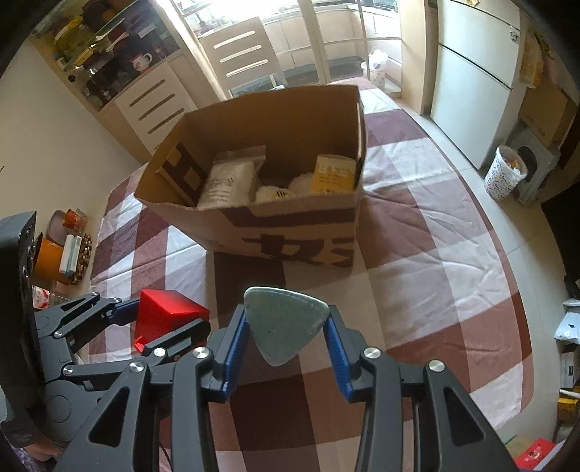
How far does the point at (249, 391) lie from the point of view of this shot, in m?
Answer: I'd estimate 0.245 metres.
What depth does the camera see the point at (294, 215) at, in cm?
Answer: 16.1 centimetres or so.
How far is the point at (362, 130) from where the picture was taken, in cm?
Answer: The camera is 15.5 centimetres from the point at (362, 130).
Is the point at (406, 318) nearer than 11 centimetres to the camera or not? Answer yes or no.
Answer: no
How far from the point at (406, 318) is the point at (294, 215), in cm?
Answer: About 19.7 centimetres, straight-line.
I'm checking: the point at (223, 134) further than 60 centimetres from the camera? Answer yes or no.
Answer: no
